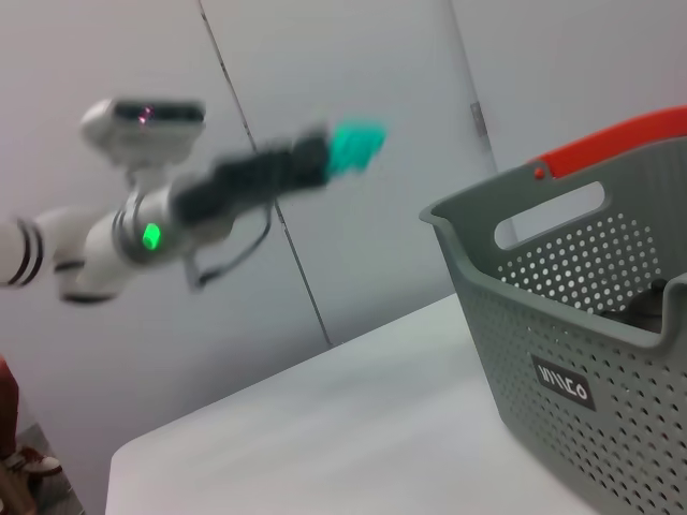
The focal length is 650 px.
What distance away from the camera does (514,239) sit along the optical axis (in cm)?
93.2

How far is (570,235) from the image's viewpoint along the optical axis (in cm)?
57.4

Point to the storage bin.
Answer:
[580,323]

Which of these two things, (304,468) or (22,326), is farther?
(22,326)

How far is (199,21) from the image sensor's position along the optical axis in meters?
0.80

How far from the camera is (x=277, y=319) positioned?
903 millimetres

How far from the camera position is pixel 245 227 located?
868mm

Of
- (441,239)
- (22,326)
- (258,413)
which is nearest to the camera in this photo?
(441,239)

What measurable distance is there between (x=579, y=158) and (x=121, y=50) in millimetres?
552

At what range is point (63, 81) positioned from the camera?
79.1 cm

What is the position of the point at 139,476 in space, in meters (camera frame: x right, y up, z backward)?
(-0.223, -0.229, -0.690)

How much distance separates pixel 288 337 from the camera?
0.91 meters

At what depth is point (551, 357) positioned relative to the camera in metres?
0.39

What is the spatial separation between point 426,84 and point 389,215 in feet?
0.59

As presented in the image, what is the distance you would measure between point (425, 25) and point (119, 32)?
0.38 m

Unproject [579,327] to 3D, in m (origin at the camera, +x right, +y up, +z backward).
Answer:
(0.115, -0.034, -0.329)

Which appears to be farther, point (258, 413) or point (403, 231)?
point (403, 231)

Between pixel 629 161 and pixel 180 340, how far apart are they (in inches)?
23.71

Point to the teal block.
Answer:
(354, 145)
